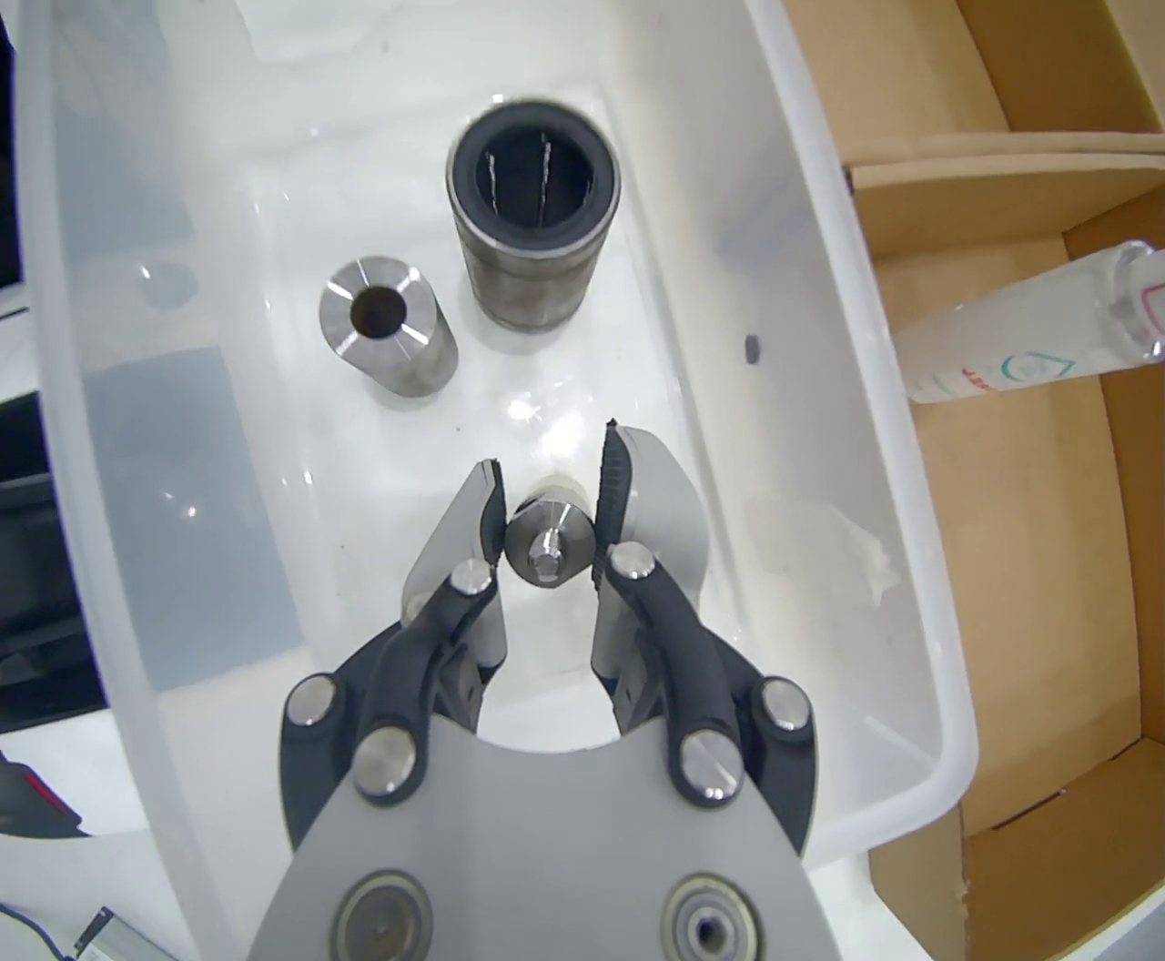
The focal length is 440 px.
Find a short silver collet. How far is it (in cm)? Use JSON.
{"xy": [387, 329], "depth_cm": 15.8}
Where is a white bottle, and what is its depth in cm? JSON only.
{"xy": [1010, 361], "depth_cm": 14.7}
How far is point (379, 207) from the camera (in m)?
0.193
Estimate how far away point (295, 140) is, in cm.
18.9
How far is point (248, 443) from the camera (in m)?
0.176
